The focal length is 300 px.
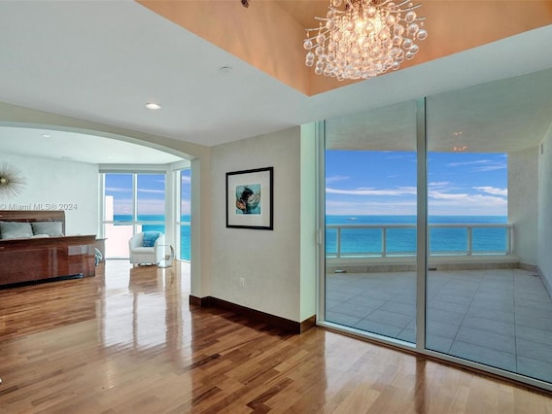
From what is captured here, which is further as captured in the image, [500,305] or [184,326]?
[184,326]

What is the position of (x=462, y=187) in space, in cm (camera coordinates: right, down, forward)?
(167, -18, 274)

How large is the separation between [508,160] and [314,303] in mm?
2345

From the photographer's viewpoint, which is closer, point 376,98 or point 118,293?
point 376,98

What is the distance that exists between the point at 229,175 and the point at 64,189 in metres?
5.66

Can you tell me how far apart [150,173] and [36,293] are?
4.12 metres

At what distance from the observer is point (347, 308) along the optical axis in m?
3.53

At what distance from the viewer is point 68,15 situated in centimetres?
139

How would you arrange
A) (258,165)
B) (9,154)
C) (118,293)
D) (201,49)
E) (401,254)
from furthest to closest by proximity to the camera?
(9,154) > (118,293) > (258,165) > (401,254) > (201,49)

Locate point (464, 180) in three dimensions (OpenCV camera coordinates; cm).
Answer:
(168, -24, 273)

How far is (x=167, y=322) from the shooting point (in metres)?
3.49

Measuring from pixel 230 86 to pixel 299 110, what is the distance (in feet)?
2.66

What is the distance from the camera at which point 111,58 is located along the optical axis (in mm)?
1800

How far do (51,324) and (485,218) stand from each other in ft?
15.5

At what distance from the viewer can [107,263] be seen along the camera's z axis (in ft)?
23.7

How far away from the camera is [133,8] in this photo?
136cm

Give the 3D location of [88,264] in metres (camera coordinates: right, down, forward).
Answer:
(-3.80, 1.17, 5.82)

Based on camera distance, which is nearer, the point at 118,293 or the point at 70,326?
the point at 70,326

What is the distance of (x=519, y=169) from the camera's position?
99.2 inches

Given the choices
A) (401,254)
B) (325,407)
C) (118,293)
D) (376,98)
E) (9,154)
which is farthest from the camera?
(9,154)

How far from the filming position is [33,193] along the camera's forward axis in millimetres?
6724

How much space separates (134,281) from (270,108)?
175 inches

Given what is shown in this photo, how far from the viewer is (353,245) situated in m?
3.48
